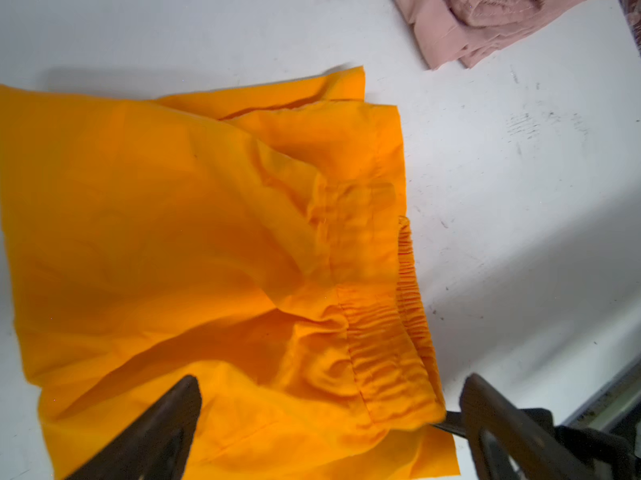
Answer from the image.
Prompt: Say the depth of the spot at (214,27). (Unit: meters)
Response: 0.229 meters.

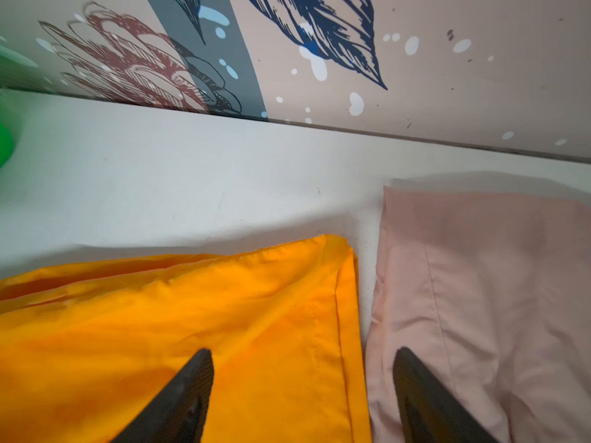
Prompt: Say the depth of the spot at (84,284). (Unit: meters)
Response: 0.243 meters.

